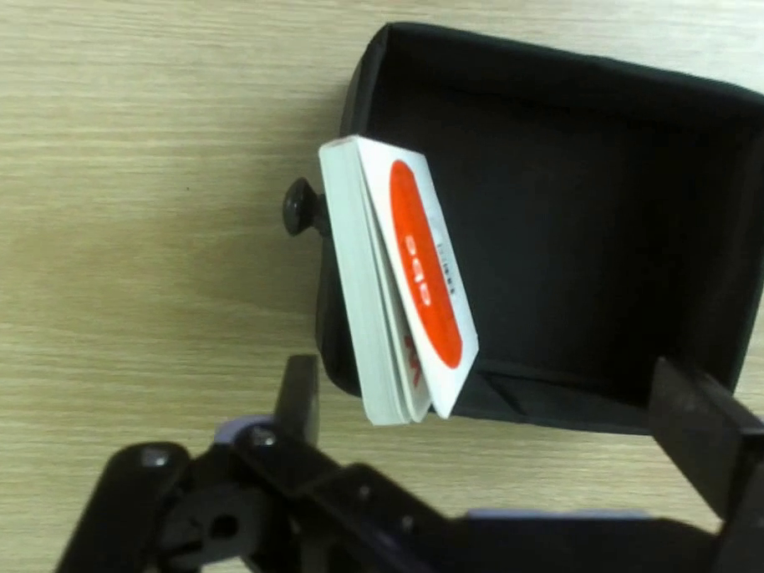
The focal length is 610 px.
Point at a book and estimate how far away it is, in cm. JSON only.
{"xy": [402, 282], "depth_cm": 18.5}
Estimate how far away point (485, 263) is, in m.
0.301
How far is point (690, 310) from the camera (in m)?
0.282
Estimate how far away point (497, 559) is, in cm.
7.6
